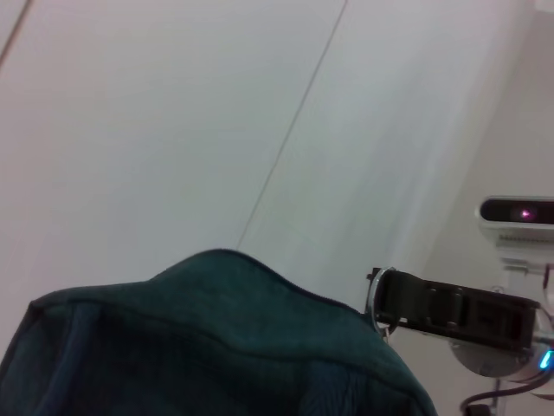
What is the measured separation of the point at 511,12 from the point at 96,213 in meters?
1.151

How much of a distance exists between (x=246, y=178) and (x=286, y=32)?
167 mm

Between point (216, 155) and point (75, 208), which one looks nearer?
point (75, 208)

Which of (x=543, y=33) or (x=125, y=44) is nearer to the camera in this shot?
(x=125, y=44)

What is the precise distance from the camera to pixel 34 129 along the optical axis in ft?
1.245

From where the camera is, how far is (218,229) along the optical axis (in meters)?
0.606

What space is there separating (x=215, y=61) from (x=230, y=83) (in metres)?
0.033

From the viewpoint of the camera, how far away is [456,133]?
1.221 m

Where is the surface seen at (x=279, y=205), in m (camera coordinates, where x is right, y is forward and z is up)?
(0.010, 0.699, 0.007)

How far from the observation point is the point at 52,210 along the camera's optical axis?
0.416 metres

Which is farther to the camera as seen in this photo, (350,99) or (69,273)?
(350,99)

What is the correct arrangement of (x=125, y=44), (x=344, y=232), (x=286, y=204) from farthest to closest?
(x=344, y=232) > (x=286, y=204) > (x=125, y=44)

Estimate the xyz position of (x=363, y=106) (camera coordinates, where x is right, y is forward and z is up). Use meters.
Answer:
(0.136, 0.790, 0.156)

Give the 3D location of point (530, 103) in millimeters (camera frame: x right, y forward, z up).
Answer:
(697, 1439, 290)

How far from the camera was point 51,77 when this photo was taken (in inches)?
14.76

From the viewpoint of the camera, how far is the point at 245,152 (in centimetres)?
59.2

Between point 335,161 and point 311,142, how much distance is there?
0.091m

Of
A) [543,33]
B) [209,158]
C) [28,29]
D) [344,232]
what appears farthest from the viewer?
[543,33]

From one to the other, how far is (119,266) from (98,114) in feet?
0.496

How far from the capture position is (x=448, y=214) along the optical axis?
1440 mm

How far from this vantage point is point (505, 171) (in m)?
1.431

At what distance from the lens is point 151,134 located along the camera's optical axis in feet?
1.540

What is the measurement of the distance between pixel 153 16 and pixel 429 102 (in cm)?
71.1
